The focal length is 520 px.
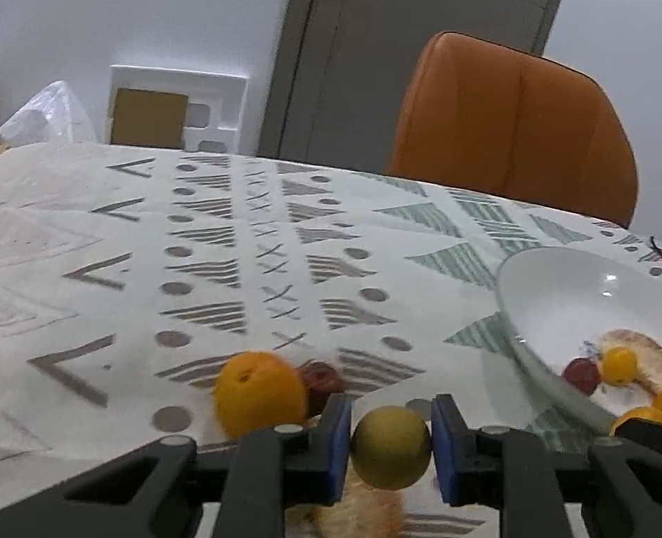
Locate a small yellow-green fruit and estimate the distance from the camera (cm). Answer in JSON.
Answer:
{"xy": [390, 448], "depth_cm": 12.7}

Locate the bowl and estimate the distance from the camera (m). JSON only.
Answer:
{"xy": [547, 285], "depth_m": 0.357}

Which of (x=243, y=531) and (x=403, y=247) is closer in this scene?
(x=243, y=531)

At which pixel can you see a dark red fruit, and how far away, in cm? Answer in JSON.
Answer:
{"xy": [322, 379], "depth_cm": 24.1}

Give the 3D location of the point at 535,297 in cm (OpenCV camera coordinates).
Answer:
(14.4, 2.0, 34.7)

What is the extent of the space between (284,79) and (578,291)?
1430mm

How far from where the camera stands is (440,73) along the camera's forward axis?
68.9cm

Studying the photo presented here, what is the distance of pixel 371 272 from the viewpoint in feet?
1.171

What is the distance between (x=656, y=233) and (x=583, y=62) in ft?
2.130

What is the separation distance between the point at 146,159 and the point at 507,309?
34.8 cm

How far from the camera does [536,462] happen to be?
0.276ft

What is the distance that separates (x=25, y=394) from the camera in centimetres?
20.9

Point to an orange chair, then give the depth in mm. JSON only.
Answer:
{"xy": [510, 131], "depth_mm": 787}

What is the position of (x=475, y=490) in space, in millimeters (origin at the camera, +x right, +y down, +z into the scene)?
(28, 44, 94)

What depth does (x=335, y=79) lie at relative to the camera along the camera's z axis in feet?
5.330

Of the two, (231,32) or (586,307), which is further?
(231,32)

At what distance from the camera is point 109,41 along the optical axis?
1.456m

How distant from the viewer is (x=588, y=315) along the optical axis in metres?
0.360

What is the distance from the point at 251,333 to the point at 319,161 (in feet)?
5.074

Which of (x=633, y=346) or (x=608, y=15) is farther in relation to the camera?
(x=608, y=15)

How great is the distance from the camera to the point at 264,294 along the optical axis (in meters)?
0.316
